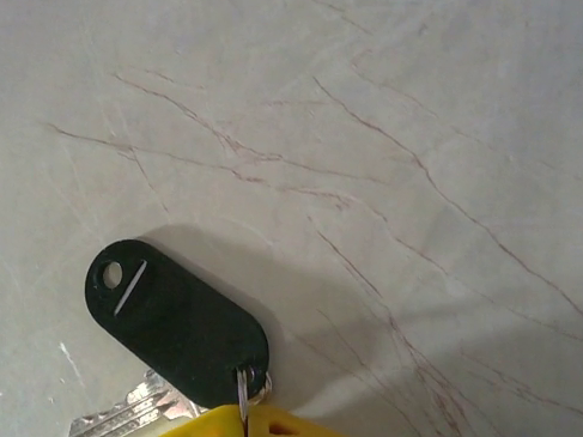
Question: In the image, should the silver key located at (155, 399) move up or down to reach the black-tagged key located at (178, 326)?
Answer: up

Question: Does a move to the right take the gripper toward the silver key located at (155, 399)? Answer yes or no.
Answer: no

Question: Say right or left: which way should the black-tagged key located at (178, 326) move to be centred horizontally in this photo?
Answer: right

